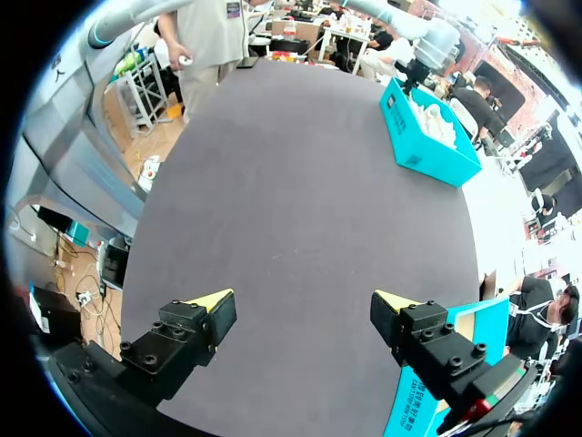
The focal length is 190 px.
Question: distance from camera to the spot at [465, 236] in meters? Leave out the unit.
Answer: 0.457

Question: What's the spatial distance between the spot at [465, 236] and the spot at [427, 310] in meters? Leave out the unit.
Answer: 0.606

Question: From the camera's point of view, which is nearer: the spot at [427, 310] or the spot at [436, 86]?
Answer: spot at [427, 310]

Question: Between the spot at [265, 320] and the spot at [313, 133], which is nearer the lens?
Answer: spot at [265, 320]

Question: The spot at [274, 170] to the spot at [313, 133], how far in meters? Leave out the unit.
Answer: 0.172

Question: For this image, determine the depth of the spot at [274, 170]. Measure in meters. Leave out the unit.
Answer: 0.425

